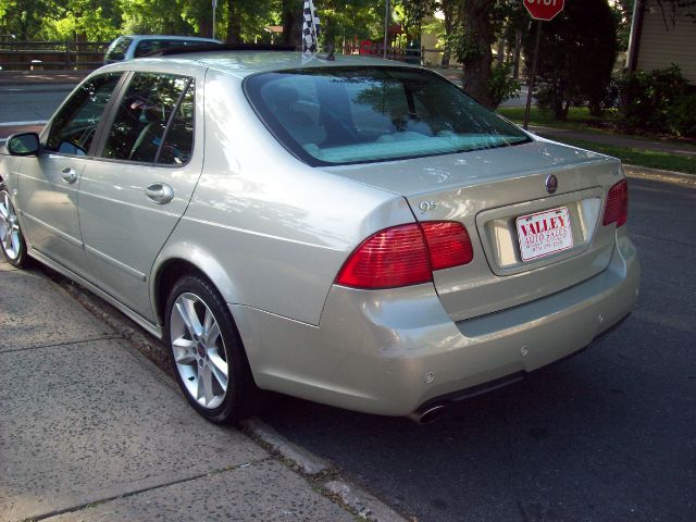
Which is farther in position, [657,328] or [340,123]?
[657,328]

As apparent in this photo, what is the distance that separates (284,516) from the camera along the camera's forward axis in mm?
2881

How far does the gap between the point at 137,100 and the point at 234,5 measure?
27842 millimetres

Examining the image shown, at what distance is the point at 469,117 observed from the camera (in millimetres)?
4062

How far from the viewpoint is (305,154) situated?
10.7 ft

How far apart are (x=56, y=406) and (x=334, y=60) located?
2.25 m

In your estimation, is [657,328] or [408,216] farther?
[657,328]

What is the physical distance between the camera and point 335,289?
2.89 metres

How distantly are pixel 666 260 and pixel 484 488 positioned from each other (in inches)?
165

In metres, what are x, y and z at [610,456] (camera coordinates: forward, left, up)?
(3.40, -1.12, -0.83)

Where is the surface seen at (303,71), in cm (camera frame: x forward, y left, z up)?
(390, 22, 93)

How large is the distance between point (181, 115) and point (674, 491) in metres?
2.72

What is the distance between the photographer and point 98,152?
4375 mm

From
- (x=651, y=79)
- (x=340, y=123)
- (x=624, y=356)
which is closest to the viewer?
(x=340, y=123)

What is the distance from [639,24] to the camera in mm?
18297

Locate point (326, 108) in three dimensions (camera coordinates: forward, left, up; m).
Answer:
(3.65, 0.10, 0.70)

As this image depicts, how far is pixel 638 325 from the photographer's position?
16.3 feet

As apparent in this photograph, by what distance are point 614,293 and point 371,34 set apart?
40.6 meters

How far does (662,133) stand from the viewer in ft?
57.8

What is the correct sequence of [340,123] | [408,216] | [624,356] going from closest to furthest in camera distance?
[408,216] → [340,123] → [624,356]

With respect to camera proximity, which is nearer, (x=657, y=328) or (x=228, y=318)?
(x=228, y=318)

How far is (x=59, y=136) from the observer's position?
4.95m

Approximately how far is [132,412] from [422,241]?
1688 millimetres
